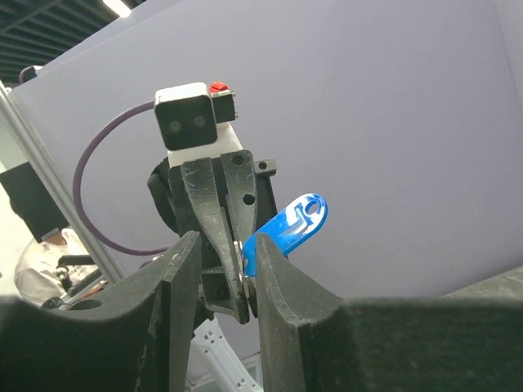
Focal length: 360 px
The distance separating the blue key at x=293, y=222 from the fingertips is 3.1 cm.
